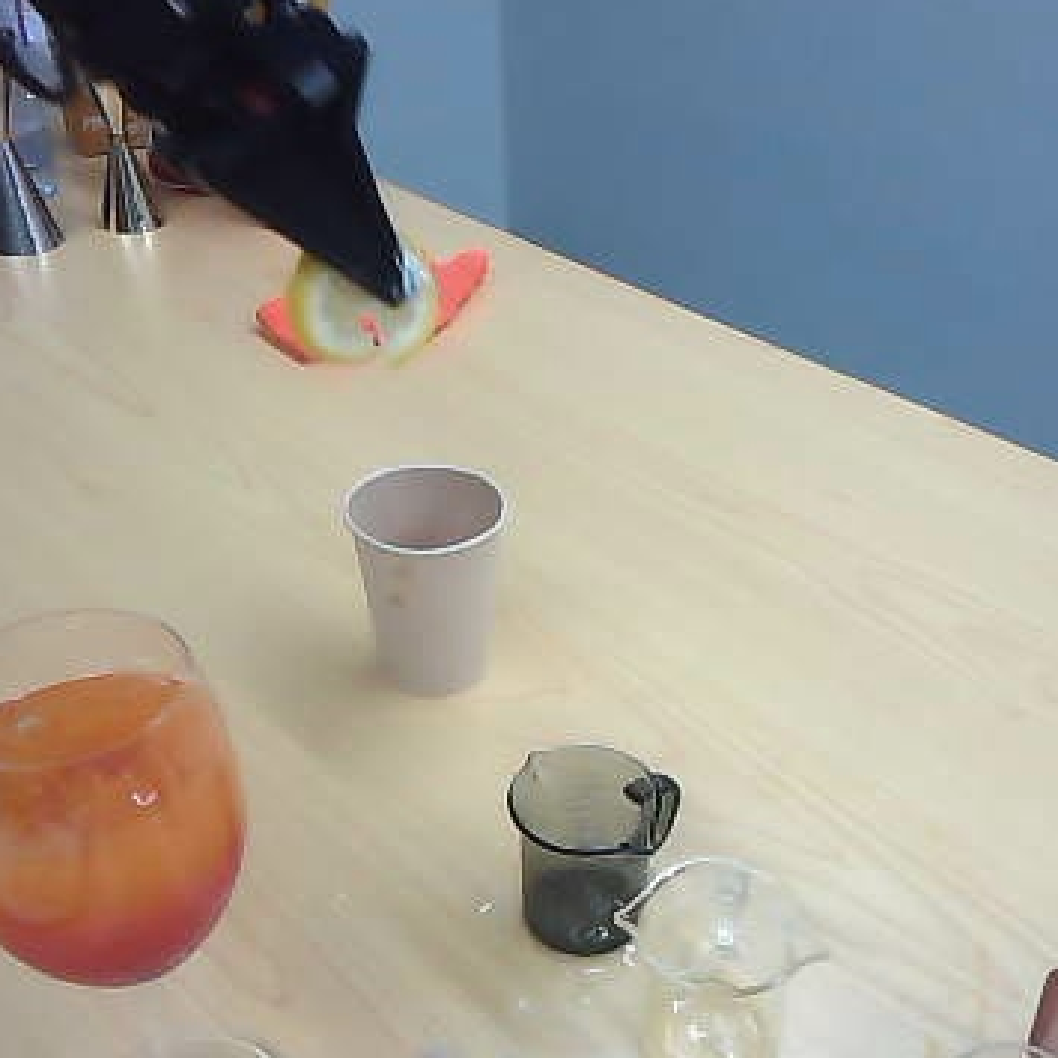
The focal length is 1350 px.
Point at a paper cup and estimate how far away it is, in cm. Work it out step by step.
Location: (427, 523)
Opposite edges: (426, 466), (426, 692)
Size in pixels = 692 − 466 = 226 px
Physical size ≈ 10.9 cm
Distance = focal length × physical size / size in pixels = 1350 × 10.9 / 226 = 65.1 cm
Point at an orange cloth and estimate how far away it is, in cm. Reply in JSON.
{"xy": [460, 272], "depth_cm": 102.8}
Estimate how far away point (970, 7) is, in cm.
165.3
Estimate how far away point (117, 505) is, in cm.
79.1
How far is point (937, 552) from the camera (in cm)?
77.0
